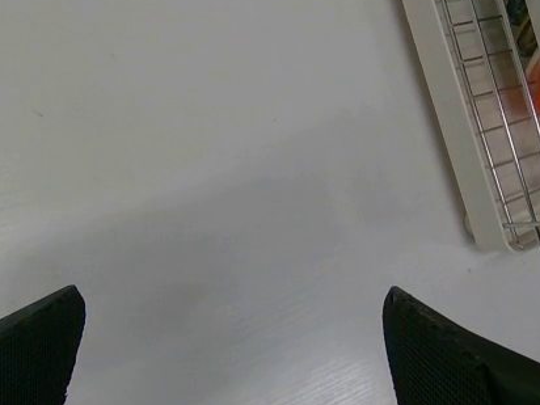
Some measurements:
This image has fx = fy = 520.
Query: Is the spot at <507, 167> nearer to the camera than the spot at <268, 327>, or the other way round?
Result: spot at <268, 327>
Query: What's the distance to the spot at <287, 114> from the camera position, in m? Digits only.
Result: 0.408
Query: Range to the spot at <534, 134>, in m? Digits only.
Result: 0.482
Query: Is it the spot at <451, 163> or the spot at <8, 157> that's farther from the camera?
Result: spot at <451, 163>
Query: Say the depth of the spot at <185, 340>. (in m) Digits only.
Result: 0.344
